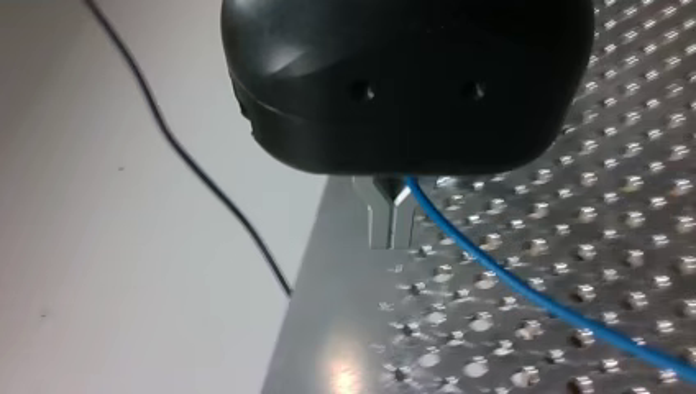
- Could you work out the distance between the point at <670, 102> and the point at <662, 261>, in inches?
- 3.6 in
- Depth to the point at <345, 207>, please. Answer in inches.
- 10.6 in
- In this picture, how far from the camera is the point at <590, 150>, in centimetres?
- 25.5 cm
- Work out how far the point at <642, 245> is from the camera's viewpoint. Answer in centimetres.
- 22.3 cm
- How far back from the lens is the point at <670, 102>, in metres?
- 0.256 m
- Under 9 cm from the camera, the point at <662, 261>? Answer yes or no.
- no
